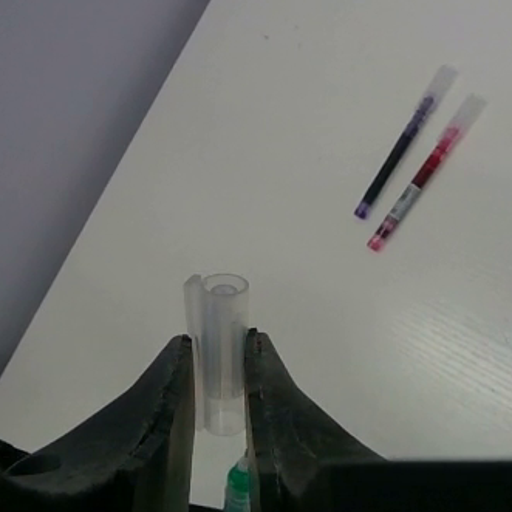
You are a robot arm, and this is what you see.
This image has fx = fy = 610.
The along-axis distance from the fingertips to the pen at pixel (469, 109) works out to 31 cm.
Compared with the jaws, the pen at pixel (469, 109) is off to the right.
